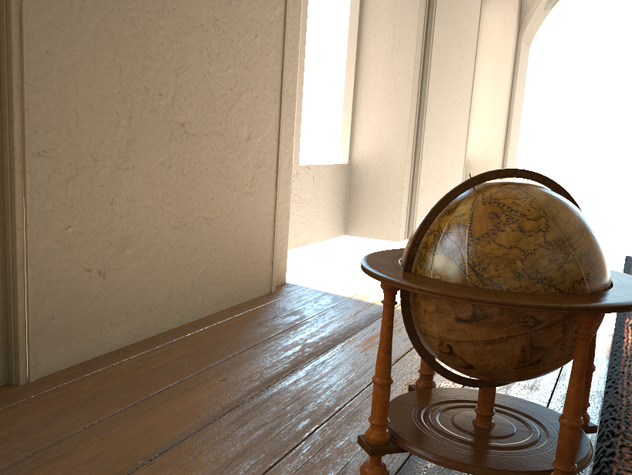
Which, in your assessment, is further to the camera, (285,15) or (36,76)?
(285,15)

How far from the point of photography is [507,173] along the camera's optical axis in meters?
3.06

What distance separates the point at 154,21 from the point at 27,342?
2.29 m

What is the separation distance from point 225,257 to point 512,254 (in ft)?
11.5

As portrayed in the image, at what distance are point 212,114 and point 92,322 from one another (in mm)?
1949

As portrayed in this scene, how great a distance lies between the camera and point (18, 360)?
154 inches

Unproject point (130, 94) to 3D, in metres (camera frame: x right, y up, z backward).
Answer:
(-1.23, 0.94, -4.55)

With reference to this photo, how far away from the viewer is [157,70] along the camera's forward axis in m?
4.78

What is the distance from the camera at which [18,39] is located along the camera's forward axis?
12.1 feet

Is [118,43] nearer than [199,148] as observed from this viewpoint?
Yes

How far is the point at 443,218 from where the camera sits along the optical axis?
295 cm

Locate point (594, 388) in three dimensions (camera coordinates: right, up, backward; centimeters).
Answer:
(184, -100, -456)

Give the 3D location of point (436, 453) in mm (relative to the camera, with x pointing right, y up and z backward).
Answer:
(514, -919, -2890)

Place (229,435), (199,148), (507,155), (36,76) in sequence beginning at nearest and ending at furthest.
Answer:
(229,435), (36,76), (199,148), (507,155)

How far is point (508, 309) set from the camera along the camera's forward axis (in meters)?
2.53

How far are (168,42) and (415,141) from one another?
6.48 meters

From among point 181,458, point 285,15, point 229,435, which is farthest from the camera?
point 285,15

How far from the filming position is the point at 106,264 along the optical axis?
4.50 meters

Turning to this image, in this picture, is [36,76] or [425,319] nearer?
[425,319]

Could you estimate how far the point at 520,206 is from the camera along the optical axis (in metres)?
2.83

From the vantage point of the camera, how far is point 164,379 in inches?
165

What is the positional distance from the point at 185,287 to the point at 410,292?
2.79 metres

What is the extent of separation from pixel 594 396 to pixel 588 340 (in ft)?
6.69
